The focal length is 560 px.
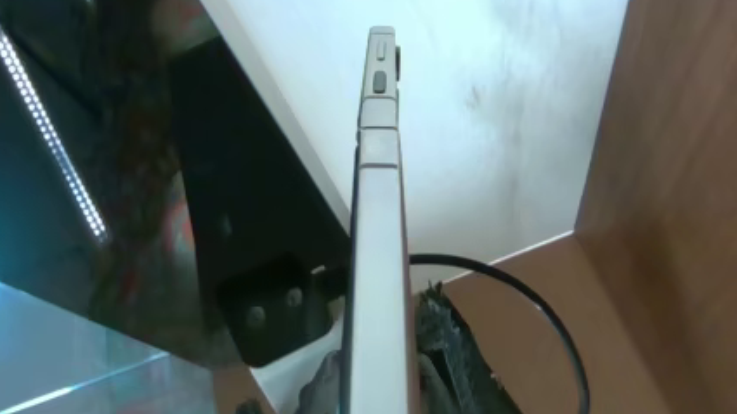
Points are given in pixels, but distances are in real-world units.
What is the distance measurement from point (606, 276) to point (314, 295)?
801 mm

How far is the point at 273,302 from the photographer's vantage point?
10.05 inches

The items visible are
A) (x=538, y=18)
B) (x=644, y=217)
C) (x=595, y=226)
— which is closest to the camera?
(x=538, y=18)

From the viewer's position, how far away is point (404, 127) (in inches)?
25.93

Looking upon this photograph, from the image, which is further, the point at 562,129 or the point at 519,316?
the point at 519,316

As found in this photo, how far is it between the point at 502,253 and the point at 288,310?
86.6cm

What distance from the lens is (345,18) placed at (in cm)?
49.7

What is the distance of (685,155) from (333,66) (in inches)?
14.39

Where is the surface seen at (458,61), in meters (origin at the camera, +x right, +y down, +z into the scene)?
(0.095, -0.154, 0.582)

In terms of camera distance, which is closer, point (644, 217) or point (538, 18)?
point (538, 18)

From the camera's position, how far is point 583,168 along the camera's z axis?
0.861 meters

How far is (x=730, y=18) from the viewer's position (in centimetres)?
41.6

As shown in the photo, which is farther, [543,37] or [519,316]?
[519,316]

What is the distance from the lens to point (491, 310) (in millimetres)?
1024

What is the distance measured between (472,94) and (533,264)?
1.664 ft

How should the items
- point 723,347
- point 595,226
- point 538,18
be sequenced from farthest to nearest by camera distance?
1. point 595,226
2. point 723,347
3. point 538,18

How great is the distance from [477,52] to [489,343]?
59.4 cm

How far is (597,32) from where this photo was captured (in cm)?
59.5

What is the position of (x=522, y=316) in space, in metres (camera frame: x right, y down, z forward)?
(0.275, 0.193, 1.002)

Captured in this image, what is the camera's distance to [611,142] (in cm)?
72.5

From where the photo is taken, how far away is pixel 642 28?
0.546m

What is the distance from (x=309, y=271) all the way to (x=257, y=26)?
29.5 cm

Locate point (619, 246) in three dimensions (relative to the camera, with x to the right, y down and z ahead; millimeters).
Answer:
(373, 59, 823)
